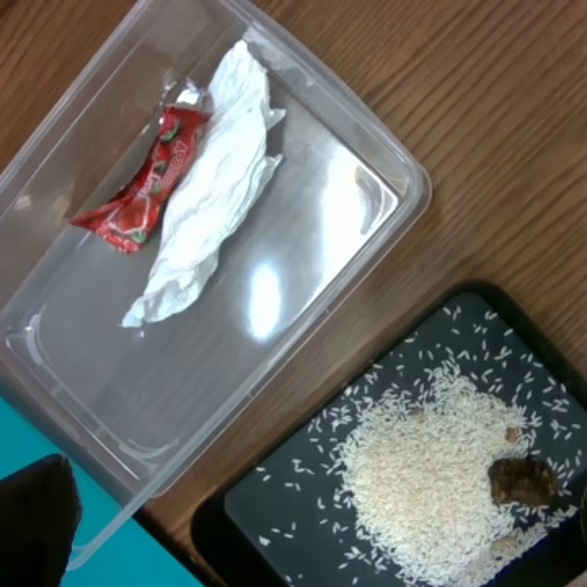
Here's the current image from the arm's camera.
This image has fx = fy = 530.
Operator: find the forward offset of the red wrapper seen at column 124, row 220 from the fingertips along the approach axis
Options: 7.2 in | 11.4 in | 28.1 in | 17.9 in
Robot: 11.4 in
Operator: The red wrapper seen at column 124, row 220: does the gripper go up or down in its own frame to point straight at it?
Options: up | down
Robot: down
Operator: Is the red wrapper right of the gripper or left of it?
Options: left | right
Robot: left
